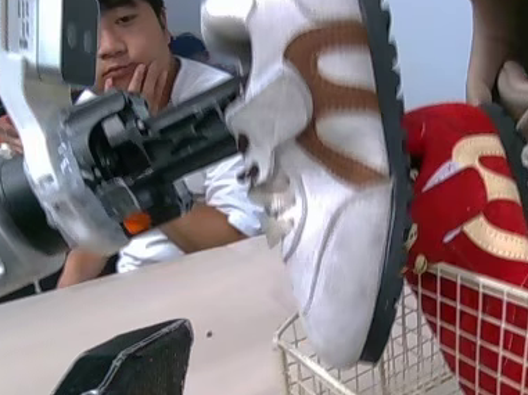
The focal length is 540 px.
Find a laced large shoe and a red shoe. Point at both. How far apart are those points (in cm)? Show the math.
Laced large shoe: at (319, 112), depth ≈ 19.6 cm
Red shoe: at (476, 221), depth ≈ 23.3 cm
Offset across the image ≈ 7.5 cm
Depth offset = 23.3 − 19.6 = 3.7 cm
Straight-line distance = √(offset across the image² + depth offset²) = √(7.5² + 3.7²) = 8.4 cm
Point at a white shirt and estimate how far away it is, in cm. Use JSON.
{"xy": [214, 186], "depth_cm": 90.7}
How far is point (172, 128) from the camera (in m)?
0.224
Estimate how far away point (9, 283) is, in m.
0.239
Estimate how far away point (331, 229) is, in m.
0.199
